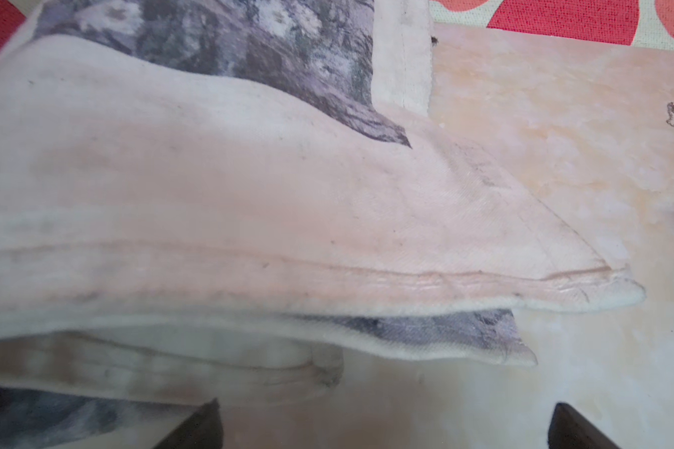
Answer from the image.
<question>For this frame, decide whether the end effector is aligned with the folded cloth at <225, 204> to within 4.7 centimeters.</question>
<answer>nope</answer>
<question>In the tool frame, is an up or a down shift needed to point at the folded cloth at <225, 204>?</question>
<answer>up</answer>
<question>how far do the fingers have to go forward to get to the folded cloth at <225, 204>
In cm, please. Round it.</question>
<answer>2 centimeters</answer>
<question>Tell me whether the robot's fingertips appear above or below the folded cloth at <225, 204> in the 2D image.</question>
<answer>below</answer>
